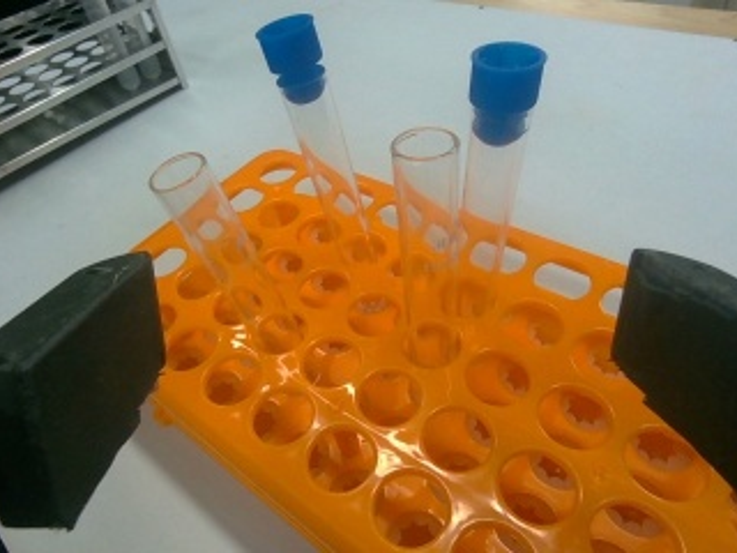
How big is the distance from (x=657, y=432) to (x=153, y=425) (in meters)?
0.18

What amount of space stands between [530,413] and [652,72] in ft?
1.02

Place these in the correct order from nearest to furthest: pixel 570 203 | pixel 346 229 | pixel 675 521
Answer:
pixel 675 521 → pixel 346 229 → pixel 570 203

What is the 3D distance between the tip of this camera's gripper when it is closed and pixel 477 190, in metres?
0.05

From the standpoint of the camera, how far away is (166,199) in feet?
0.39

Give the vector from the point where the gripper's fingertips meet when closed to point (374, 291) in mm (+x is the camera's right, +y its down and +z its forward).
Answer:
(-3, -1, 62)

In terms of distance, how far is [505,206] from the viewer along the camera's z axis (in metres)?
0.14

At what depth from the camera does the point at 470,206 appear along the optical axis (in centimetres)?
14.2

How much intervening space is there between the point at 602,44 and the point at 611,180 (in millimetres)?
170

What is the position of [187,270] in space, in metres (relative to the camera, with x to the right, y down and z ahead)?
(-0.071, -0.002, 0.193)

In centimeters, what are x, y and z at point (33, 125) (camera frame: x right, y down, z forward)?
(-24.4, -11.0, 35.3)

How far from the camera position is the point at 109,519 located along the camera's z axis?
0.583 ft

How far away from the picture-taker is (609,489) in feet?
0.40

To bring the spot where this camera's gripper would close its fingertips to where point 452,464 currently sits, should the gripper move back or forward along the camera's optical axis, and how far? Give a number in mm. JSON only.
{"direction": "forward", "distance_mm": 20}

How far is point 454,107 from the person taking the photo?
0.35 m

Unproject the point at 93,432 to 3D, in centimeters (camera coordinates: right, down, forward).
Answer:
(-4.0, 2.3, 7.1)

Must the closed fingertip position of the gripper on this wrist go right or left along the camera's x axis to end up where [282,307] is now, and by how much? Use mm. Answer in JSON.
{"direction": "left", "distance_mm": 33}

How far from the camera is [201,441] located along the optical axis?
14.9 cm

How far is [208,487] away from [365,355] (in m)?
0.08

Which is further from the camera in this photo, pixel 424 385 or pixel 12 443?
pixel 424 385

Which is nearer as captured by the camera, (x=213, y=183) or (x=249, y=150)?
(x=213, y=183)

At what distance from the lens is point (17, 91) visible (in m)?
0.34

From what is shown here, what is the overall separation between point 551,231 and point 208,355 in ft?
0.57

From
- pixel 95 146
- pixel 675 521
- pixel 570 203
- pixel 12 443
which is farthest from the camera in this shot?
pixel 95 146

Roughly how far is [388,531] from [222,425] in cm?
5.6

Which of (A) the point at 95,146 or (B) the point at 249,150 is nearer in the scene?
(B) the point at 249,150

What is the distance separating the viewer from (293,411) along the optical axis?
149mm
